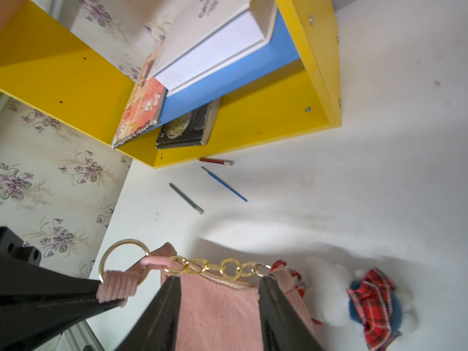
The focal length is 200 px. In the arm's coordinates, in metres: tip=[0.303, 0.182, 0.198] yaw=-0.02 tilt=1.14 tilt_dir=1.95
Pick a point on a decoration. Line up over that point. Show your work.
Decoration: at (370, 300)
Going straight down, the gripper lands at: (323, 293)
Error right in the picture: about 0.044 m
Error up in the picture: about -0.006 m
Picture right, in the arm's axes = (cos(yaw), sin(yaw)) = (cos(-0.02), sin(-0.02)) = (1.000, -0.020)
Picture up, in the arm's axes = (-sin(yaw), cos(yaw)) = (0.020, 1.000)
Move = error right * picture right + error up * picture up = 0.044 * (1.000, -0.020) + (-0.006) * (0.020, 1.000) = (0.044, -0.007) m
Goal = tip + move = (0.303, 0.182) + (0.044, -0.007) = (0.347, 0.175) m
Distance to move = sqrt(0.044^2 + (-0.007)^2) = 0.045 m
Lined up before moving (within 0.02 m)? 0.045 >= 0.02, so no
